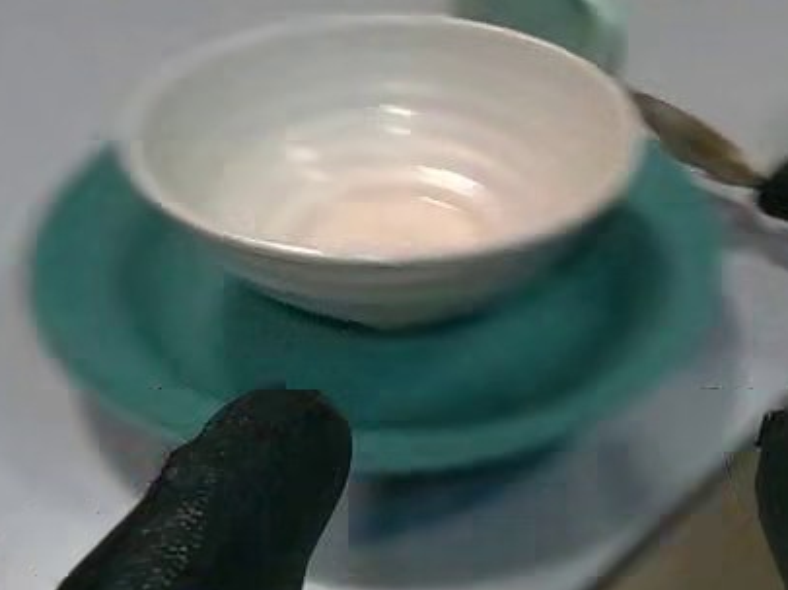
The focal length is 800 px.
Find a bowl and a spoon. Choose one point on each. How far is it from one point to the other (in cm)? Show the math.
Bowl: pixel (392, 168), depth ≈ 29.3 cm
Spoon: pixel (681, 133), depth ≈ 33.1 cm
Difference across the image ≈ 11.8 cm
Depth difference = 33.1 − 29.3 = 3.8 cm
Distance = √(difference across the image² + depth difference²) = √(11.8² + 3.8²) = 12.4 cm
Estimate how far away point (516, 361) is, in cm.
24.8
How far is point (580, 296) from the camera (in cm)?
26.7
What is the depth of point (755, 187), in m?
0.318
